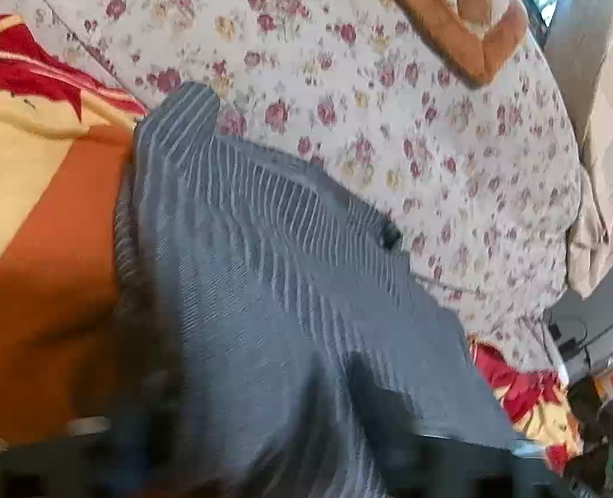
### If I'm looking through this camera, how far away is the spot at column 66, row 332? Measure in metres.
0.106 metres or so.

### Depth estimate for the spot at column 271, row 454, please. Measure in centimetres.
10.1 centimetres, roughly.

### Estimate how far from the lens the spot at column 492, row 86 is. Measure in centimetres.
It's 46.5 centimetres away.

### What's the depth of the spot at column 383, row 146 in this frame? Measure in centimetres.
The camera is 41.6 centimetres from the spot at column 383, row 146.

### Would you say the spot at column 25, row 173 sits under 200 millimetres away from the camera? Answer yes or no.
yes

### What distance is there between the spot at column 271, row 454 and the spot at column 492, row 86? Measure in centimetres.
Around 57.3 centimetres.

